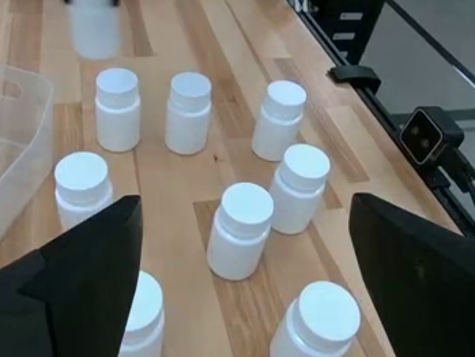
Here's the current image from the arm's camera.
Left or right: which way does the bottle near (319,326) travel to reach the cap near (245,209) in this shot? -> Left.
Against the bottle, is the cap near (245,209) down or up in the picture? -> Up.
width of the cap near (245,209) less than 2cm? (yes/no) -> No.
